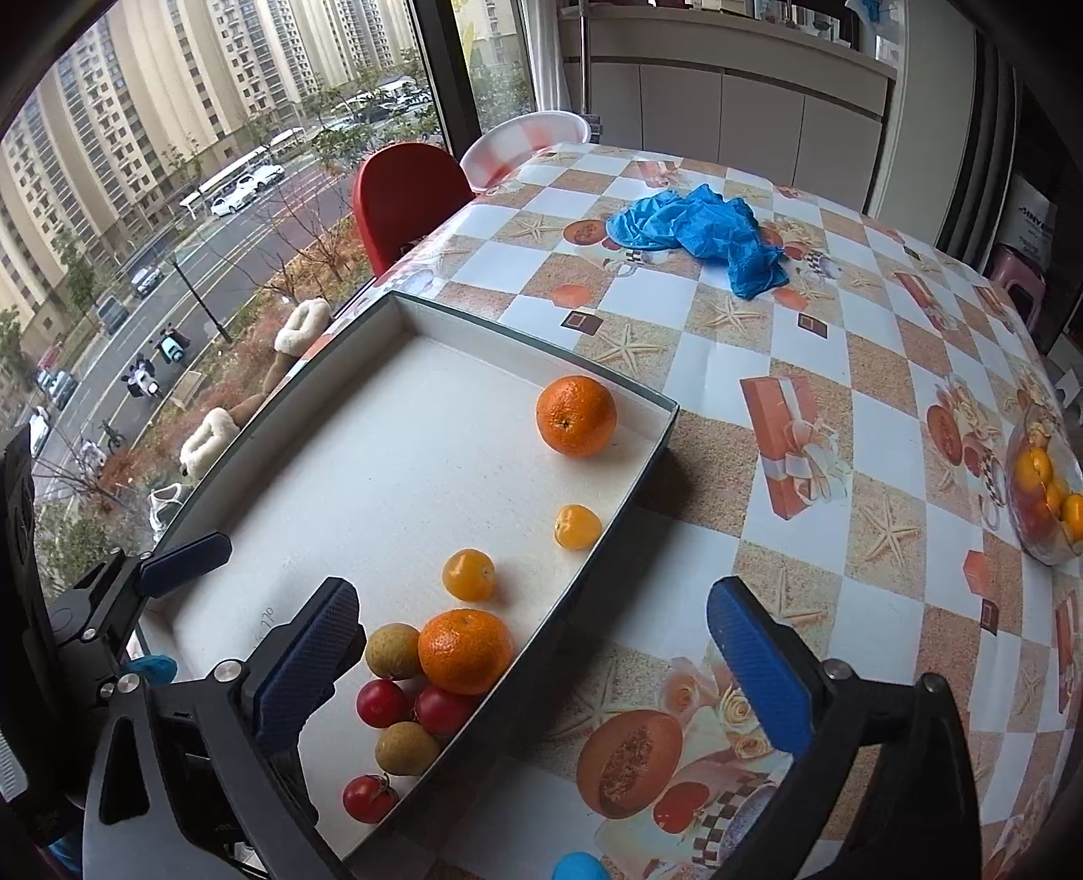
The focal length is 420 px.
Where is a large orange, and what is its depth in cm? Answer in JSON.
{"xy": [464, 649], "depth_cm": 13.9}
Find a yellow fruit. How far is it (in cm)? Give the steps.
Location: (577, 530)
Opposite edges: (574, 549), (582, 506)
Span in the image = sqrt((582 - 574)**2 + (549 - 506)**2) = 44 px
Actual span ~ 1.9 cm
Depth = focal length * actual span / span in the image = 420 * 1.9 / 44 = 18.1 cm
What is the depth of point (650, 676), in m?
0.156
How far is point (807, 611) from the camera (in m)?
0.156
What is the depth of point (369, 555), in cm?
19.6
